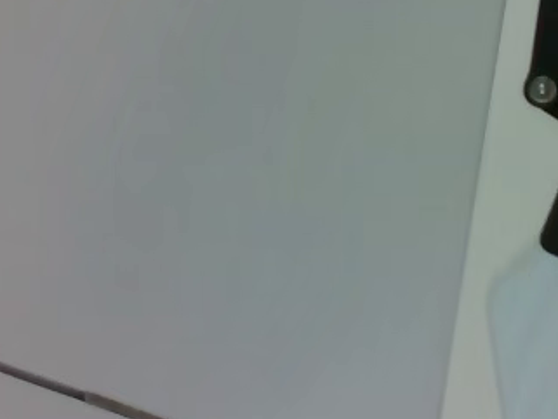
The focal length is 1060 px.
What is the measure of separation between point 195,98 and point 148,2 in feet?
0.166

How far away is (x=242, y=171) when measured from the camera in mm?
489

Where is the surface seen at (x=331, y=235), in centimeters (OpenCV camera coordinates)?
(2.5, 1.2, 49.9)

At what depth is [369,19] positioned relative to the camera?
549 millimetres

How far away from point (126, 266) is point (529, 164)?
0.200 metres

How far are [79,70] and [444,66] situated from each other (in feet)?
0.658

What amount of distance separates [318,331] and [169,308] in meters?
0.071

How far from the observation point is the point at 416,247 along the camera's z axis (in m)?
0.519

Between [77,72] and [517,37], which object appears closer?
[77,72]

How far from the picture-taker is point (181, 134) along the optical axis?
481 millimetres

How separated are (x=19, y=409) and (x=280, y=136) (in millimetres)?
170

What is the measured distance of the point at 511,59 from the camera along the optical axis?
57.2 centimetres

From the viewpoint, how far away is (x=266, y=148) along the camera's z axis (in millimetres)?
498

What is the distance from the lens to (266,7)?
52.3 centimetres

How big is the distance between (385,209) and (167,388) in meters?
0.142

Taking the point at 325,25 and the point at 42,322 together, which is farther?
the point at 325,25

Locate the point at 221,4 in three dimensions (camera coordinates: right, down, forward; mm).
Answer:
(-28, -100, 511)

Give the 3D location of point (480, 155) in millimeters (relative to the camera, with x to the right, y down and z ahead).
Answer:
(107, -29, 558)

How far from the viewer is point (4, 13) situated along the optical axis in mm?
462

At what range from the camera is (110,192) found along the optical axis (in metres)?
0.458
